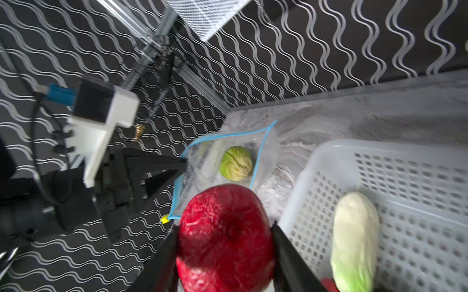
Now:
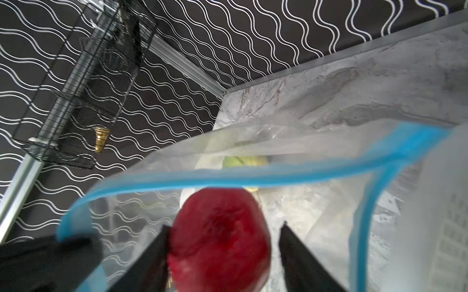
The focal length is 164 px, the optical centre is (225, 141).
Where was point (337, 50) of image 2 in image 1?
[307, 93]
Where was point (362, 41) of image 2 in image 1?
[321, 91]
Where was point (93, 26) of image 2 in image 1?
[142, 53]
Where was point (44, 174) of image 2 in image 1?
hidden
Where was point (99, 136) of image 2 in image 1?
[138, 130]
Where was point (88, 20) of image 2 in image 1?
[139, 50]
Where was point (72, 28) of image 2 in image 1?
[127, 53]
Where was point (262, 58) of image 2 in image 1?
[258, 90]
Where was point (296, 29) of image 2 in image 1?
[281, 77]
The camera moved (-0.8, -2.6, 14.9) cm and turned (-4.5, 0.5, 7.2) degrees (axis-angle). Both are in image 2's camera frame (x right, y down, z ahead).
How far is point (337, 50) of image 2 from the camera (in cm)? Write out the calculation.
In image 1: (307, 93)
Lens distortion: small, but non-square pixels can throw off triangulation
Depth ≈ 34.0 cm
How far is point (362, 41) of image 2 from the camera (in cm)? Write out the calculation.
In image 1: (321, 91)
Lens distortion: small, but non-square pixels can throw off triangulation
Depth ≈ 30.7 cm
